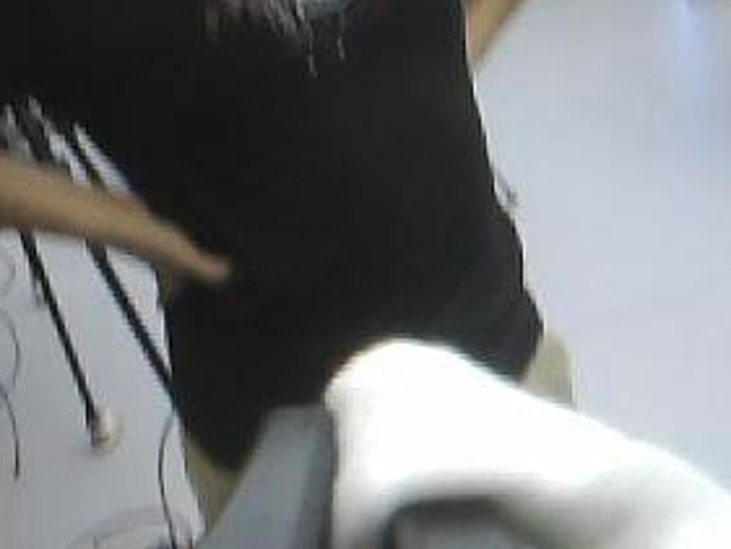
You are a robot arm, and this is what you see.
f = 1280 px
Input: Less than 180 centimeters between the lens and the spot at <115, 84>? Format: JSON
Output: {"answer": true}
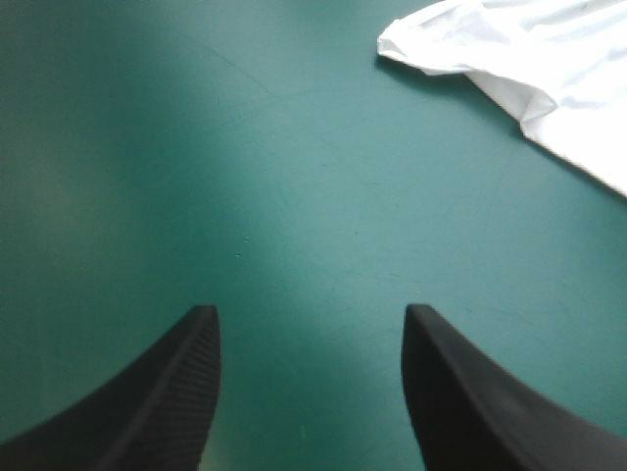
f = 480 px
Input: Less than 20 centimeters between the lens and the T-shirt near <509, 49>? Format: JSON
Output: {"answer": false}
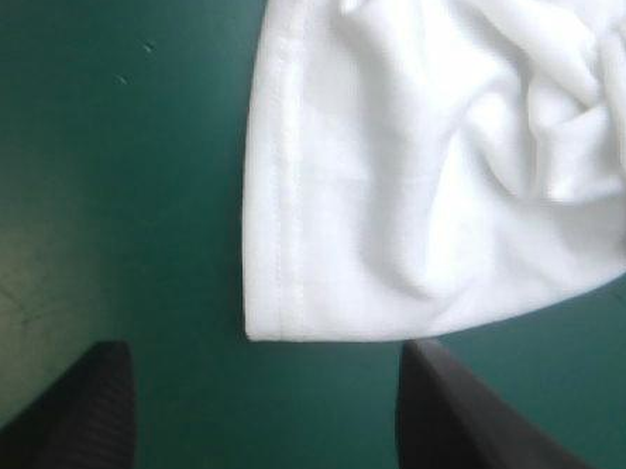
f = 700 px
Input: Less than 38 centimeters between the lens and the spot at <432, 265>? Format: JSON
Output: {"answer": true}
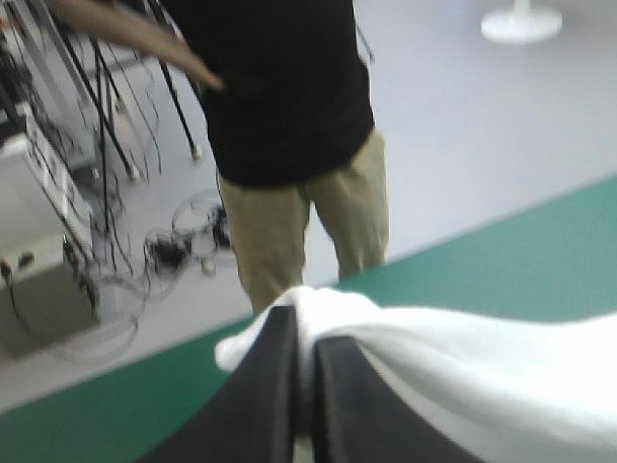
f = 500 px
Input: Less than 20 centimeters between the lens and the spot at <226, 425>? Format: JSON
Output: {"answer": true}
